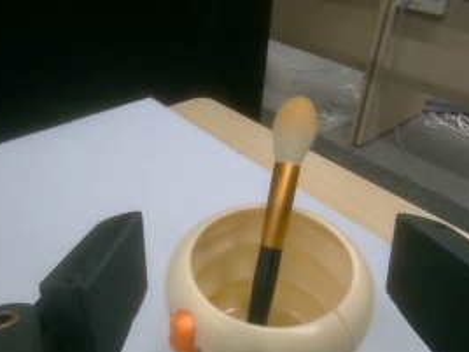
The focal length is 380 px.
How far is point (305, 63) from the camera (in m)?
2.355
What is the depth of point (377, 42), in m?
1.429
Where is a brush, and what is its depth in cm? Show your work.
Position in the image: (296, 119)
Edges: (269, 315), (299, 96)
Size in the image = √((299 − 269)² + (315 − 96)²) = 221 px
Actual size ≈ 11.6 cm
Distance from the camera = focal length × actual size ÷ size in the image = 380 × 11.6 ÷ 221 = 19.9 cm
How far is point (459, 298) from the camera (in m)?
0.076
